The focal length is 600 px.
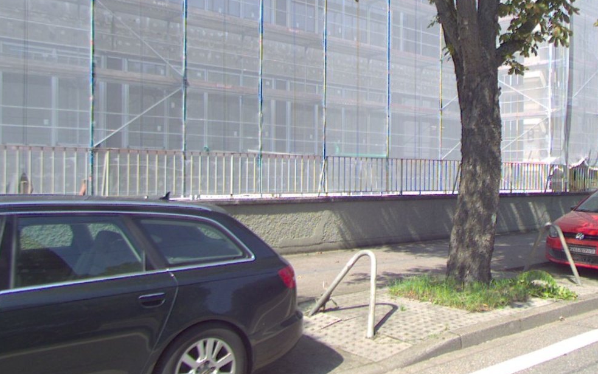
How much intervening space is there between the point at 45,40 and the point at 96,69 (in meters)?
1.93

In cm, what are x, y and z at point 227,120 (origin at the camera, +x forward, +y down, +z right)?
(1830, -191, -210)

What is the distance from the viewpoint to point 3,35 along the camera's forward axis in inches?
635

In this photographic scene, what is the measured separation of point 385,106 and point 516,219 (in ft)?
28.7

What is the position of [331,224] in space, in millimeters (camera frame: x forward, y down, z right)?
(11068, 658, 624)

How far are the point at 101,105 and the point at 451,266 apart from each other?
13.0 meters

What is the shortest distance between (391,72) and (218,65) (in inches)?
319

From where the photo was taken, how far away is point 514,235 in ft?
44.8

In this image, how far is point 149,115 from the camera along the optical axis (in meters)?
16.7

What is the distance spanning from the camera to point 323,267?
30.6ft

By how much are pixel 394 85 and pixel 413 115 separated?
2183 millimetres

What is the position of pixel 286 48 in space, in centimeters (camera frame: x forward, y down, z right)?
(2145, -474, -41)

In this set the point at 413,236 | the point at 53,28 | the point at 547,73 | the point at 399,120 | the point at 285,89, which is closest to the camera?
the point at 413,236

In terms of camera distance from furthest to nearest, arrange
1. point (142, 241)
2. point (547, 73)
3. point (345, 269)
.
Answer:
point (547, 73), point (345, 269), point (142, 241)

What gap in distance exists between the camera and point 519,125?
26555 millimetres

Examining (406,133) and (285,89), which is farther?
(406,133)

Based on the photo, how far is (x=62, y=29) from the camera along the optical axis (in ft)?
55.6

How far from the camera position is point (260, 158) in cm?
1901

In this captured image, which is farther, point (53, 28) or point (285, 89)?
point (285, 89)

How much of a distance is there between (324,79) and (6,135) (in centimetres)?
1134

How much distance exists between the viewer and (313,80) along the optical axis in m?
20.2

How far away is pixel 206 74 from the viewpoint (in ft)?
63.9
